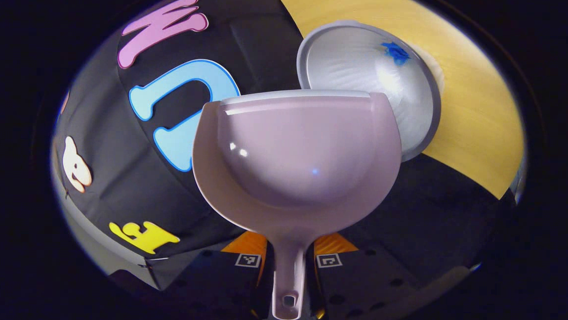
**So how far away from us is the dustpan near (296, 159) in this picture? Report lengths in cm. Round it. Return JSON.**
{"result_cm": 13}

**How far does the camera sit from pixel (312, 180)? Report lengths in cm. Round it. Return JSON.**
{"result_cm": 12}

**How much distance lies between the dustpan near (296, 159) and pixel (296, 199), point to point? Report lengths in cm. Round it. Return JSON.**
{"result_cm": 4}

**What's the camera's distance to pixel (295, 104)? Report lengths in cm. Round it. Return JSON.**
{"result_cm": 12}

